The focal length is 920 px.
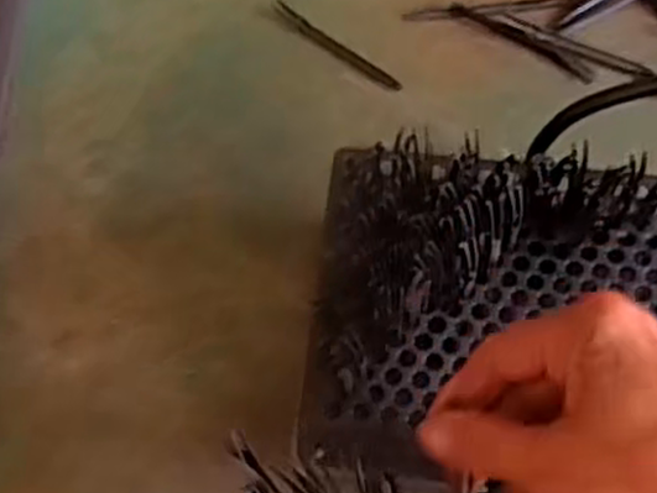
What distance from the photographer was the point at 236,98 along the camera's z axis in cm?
55.0

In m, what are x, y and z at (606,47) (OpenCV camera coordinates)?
(0.166, -0.118, 0.556)

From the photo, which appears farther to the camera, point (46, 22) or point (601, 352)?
point (46, 22)

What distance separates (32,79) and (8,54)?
2.1cm

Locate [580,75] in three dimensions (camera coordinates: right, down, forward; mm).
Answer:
(148, -100, 548)

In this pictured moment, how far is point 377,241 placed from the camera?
0.38m

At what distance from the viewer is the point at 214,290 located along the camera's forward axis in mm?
496

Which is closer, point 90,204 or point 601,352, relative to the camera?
point 601,352

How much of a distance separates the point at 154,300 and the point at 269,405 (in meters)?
0.09

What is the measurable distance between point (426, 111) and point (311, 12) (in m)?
0.10

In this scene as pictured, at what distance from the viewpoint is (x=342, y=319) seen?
0.37 m

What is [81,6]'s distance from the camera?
0.58 metres

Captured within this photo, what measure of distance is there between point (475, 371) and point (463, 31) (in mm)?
303

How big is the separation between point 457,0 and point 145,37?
193 millimetres

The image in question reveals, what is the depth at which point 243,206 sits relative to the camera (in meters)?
0.52

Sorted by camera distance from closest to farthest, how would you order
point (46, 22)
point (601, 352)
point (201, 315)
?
point (601, 352), point (201, 315), point (46, 22)

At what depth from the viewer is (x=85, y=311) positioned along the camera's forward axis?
19.49 inches

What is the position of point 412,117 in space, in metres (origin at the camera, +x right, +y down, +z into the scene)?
(0.049, -0.074, 0.541)

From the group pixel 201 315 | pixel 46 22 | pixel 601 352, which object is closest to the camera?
pixel 601 352

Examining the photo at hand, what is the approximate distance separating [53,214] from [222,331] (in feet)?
0.40

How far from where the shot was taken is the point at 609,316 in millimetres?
285

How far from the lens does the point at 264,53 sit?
1.851ft
